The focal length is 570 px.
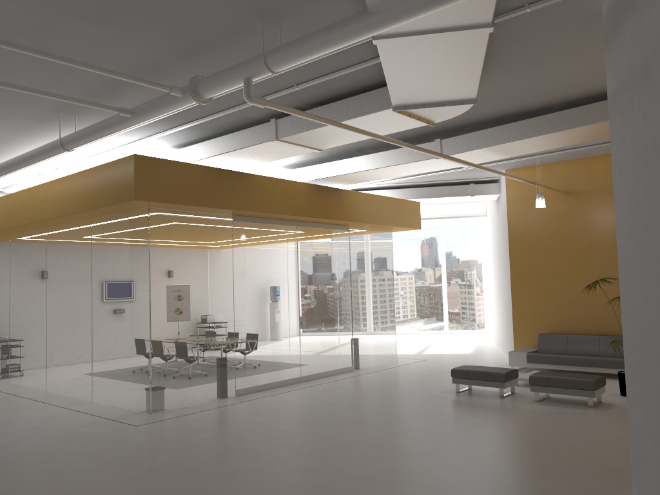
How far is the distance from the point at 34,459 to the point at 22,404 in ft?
12.9

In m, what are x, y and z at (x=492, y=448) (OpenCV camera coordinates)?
(1.88, 2.33, 6.63)

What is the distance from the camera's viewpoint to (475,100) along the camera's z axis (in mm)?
6874

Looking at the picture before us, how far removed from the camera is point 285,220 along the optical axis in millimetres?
11522

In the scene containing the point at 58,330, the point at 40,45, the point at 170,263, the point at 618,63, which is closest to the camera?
the point at 618,63

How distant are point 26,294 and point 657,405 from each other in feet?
38.9

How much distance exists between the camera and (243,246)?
10661mm

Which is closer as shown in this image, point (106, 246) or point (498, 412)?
point (498, 412)

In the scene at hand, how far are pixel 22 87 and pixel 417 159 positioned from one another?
241 inches

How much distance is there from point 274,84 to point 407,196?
323 inches

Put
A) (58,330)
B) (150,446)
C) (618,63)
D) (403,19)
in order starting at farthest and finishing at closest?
(58,330), (150,446), (618,63), (403,19)

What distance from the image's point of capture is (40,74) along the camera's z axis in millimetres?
6663

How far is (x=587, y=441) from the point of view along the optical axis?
6.77 metres

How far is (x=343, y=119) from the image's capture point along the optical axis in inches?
298

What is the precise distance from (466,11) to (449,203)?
14457 mm

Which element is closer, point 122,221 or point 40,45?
point 40,45

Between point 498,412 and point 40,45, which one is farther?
point 498,412

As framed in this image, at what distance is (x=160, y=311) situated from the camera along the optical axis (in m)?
9.23

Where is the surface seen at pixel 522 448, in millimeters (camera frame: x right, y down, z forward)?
(2220, 2317, 6597)

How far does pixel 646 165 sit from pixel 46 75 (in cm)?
637

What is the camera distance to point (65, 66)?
646 cm

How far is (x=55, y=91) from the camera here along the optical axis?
7236 millimetres

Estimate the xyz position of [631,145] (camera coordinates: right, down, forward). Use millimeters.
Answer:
(2539, -855, 4817)
